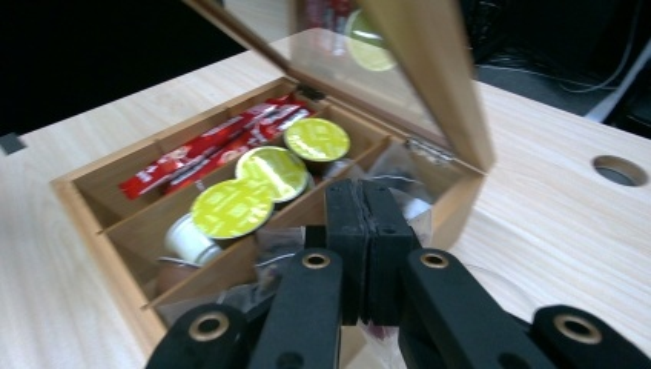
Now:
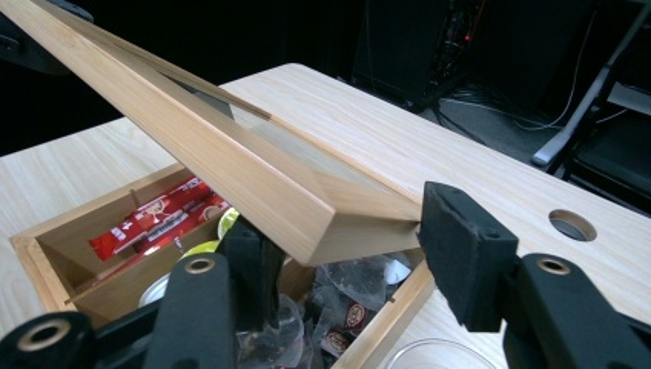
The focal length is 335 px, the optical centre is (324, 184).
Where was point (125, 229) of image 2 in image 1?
[149, 172]
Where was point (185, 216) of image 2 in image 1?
[206, 161]
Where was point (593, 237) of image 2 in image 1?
[643, 182]
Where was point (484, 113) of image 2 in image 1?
[525, 77]
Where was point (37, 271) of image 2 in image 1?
[73, 208]
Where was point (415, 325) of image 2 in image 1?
hidden
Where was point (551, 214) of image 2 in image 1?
[596, 161]
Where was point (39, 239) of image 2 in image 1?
[74, 183]
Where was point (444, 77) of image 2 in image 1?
[480, 42]
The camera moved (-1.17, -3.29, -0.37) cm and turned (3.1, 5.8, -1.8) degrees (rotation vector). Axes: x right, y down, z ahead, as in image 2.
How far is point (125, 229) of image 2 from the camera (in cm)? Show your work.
Same point in image 1: (149, 172)
Lens distortion: small
Corrected for the turn = (149, 172) rotated by (-3.1, -5.8, 1.8) degrees = (104, 184)
Parallax in y = 184 - 229 = -45 px
Pixels from centre = 184 - 184 = 0 px
Depth = (focal length * move down - pixels from centre * move ahead) / parallax = (335 * (-3.29) - 0 * (-0.37)) / (-45) = (-1102.15 - 0) / (-45) = -1102.15 / (-45) = 24.5 cm
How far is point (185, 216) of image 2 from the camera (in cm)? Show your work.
Same point in image 1: (206, 161)
Lens distortion: small
Corrected for the turn = (206, 161) rotated by (-3.1, -5.8, 1.8) degrees = (167, 174)
Parallax in y = 174 - 216 = -42 px
Pixels from centre = 174 - 184 = -10 px
Depth = (focal length * move down - pixels from centre * move ahead) / parallax = (335 * (-3.29) - (-10) * (-0.37)) / (-42) = (-1102.15 - 3.7) / (-42) = -1105.85 / (-42) = 26.3 cm
